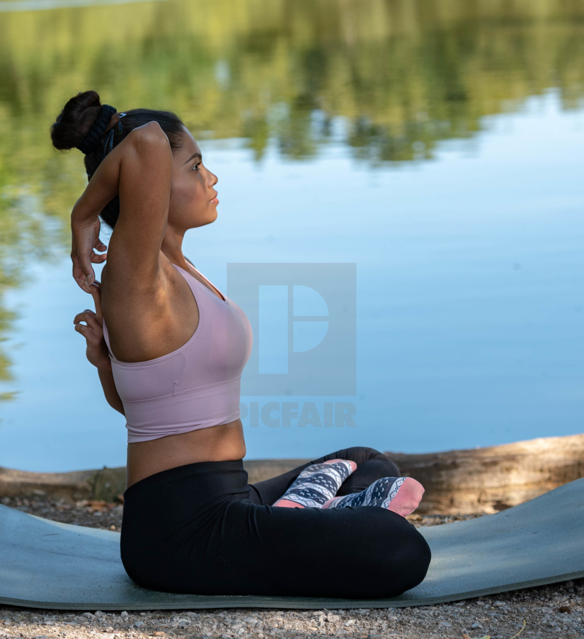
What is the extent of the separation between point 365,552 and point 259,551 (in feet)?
0.80

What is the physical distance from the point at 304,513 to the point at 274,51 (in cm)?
3456

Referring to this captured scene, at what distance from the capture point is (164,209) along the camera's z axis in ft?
12.0

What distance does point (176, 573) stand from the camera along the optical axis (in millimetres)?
4035

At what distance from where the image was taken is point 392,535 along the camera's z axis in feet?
13.0

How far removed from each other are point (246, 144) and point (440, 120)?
3.81m

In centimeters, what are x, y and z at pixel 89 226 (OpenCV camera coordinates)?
(-48, -22, 409)

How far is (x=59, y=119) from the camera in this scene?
415 cm

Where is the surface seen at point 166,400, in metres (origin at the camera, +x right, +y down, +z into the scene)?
(-0.29, 0.19, 3.96)

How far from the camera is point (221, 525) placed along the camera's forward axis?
397 cm

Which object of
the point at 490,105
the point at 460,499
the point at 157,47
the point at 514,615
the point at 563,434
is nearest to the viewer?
the point at 514,615

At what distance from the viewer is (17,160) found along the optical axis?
777 inches

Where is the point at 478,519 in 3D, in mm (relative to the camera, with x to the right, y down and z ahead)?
(573, 616, 5250)

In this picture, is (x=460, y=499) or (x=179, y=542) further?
(x=460, y=499)

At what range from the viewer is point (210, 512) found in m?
4.00

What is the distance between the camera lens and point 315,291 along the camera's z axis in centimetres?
1091

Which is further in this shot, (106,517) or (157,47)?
(157,47)

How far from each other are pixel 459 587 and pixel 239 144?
17.6 metres

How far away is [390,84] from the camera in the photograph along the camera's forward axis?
28922 millimetres

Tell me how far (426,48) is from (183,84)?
7.83 meters

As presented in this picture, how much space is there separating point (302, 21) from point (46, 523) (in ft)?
144

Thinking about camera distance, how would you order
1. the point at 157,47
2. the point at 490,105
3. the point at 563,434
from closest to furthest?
the point at 563,434
the point at 490,105
the point at 157,47
